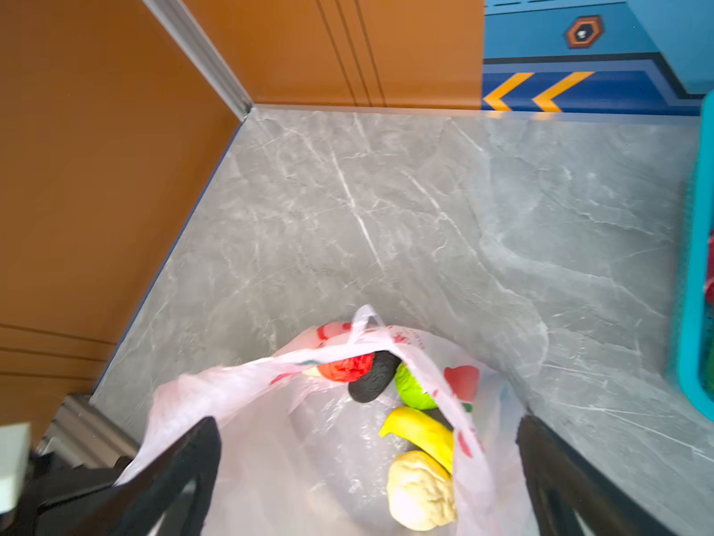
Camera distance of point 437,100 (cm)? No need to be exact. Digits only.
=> 59
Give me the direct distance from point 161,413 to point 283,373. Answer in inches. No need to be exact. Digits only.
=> 4
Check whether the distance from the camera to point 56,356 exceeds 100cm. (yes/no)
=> No
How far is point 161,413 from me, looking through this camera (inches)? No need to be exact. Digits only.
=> 9
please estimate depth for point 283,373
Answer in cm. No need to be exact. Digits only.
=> 26
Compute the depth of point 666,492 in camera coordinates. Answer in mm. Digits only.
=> 301
